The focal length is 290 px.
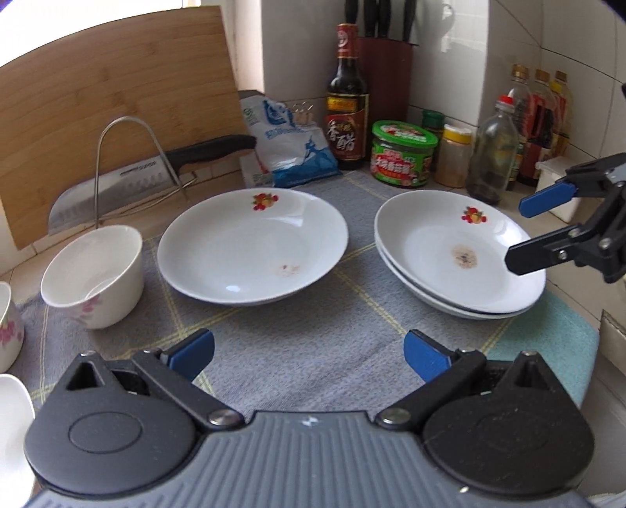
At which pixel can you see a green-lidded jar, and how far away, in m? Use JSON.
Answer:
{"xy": [403, 154], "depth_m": 0.381}

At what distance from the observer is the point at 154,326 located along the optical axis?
0.220m

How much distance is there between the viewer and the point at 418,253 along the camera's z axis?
27.8 centimetres

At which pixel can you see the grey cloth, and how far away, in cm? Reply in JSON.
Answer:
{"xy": [313, 364], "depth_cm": 19.8}

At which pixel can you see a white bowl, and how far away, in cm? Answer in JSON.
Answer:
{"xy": [94, 274], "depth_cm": 23.8}

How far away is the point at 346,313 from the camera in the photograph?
0.236 m

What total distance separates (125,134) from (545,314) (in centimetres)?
51.0

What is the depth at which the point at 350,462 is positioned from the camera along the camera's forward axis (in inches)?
1.71

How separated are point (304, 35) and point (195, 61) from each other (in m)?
0.206

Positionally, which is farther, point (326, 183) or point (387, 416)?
point (326, 183)

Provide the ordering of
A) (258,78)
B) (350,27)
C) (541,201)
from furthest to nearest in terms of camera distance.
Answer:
(258,78) → (350,27) → (541,201)

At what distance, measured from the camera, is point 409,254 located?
276 millimetres

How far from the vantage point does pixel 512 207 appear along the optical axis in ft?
1.280

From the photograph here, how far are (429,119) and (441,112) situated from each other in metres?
0.047

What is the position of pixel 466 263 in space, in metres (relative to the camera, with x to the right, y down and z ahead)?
(0.159, 0.002, 0.265)

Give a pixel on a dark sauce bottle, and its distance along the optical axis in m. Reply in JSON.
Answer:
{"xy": [346, 102], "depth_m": 0.388}

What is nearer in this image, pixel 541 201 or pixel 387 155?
pixel 541 201

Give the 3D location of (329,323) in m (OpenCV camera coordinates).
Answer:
(0.015, 0.048, 0.227)

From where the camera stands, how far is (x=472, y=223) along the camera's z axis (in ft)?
0.992

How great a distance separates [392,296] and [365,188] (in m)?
0.210

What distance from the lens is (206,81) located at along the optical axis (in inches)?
12.67

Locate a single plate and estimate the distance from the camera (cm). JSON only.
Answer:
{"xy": [252, 244], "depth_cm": 30.2}
